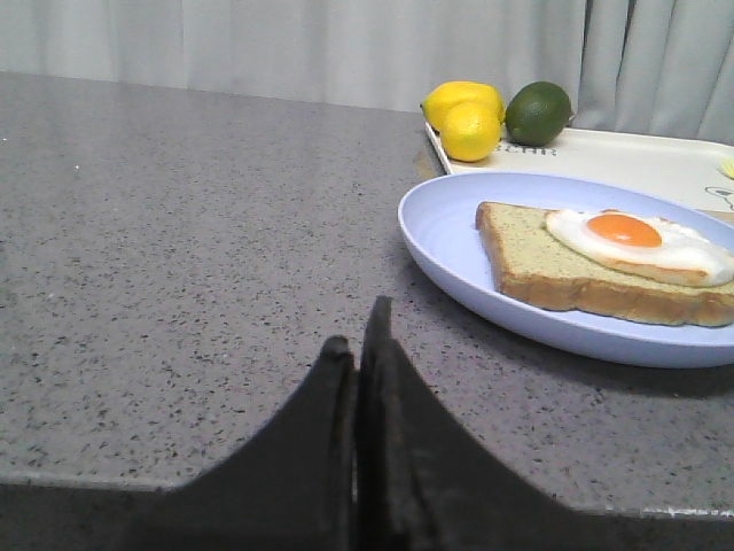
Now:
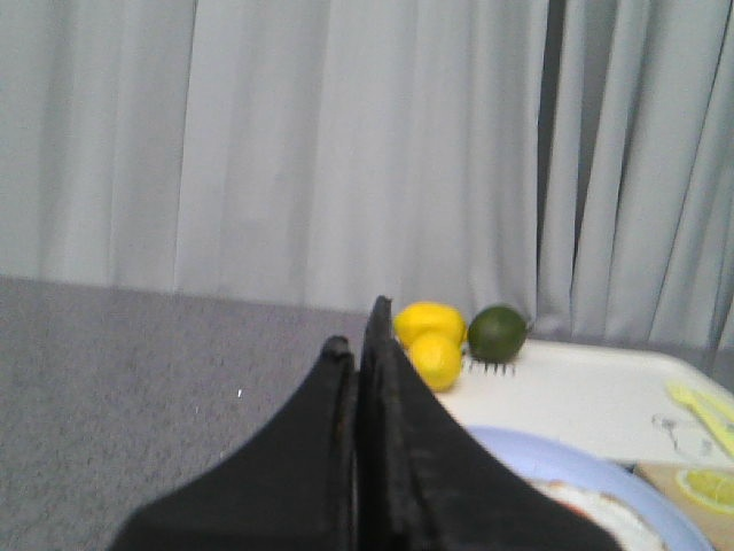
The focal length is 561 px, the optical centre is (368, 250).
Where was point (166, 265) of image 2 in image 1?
[175, 57]
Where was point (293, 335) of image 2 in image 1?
[315, 122]
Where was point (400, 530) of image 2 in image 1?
on the gripper
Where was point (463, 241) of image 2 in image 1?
[502, 22]
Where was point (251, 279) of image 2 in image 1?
[267, 73]
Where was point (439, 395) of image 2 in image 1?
[476, 167]
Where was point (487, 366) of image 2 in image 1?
[525, 149]
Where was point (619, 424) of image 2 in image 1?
[671, 190]
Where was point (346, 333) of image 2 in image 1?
[373, 122]
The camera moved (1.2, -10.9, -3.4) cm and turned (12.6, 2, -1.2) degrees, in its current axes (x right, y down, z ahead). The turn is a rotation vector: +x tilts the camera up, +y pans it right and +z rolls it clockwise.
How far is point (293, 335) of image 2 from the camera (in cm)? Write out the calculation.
Same point in image 1: (315, 122)
Lens distortion: small
Without the rotation = (315, 122) rotated by (-12.6, -2, 1.2) degrees = (298, 246)
Shift in y = 246 − 335 = -89 px
Pixels from centre = 246 − 250 = -4 px
Depth = (focal length × move down − pixels from centre × move ahead) / shift = (561 × (-10.9) − (-4) × (-3.4)) / (-89) = (-6114.9 − 13.6) / (-89) = -6128.5 / (-89) = 68.9 cm
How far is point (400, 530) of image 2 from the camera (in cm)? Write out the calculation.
Same point in image 1: it moves with the camera, so can't triangulate
Depth ≈ 6.3 cm
